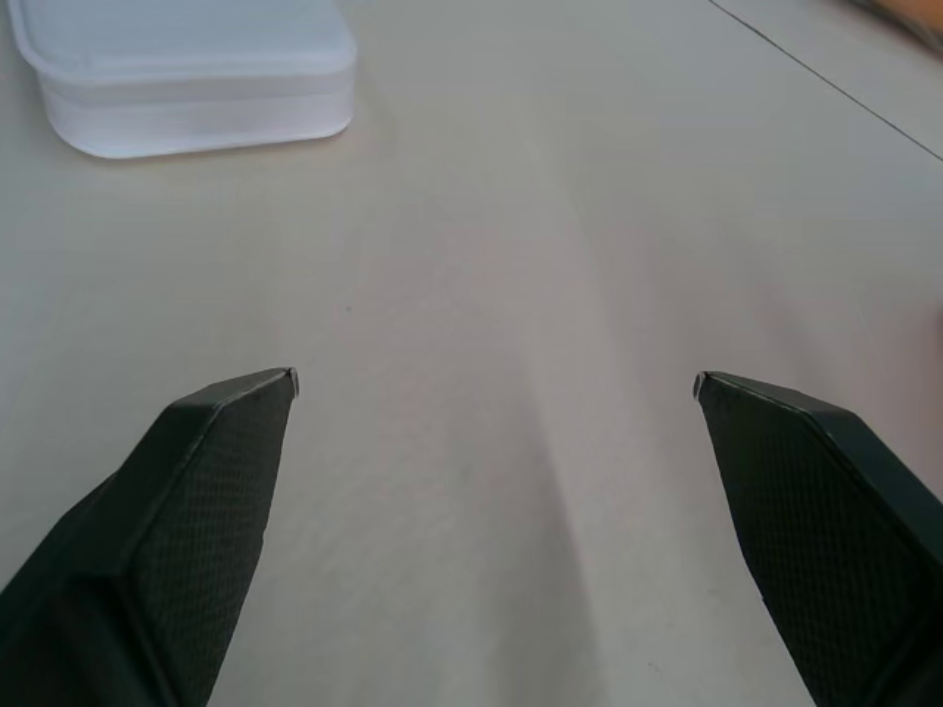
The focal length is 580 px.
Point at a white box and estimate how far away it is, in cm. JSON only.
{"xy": [186, 75], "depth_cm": 14.4}
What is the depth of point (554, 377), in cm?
16.0
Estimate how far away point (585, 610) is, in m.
0.125
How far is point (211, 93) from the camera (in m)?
0.150
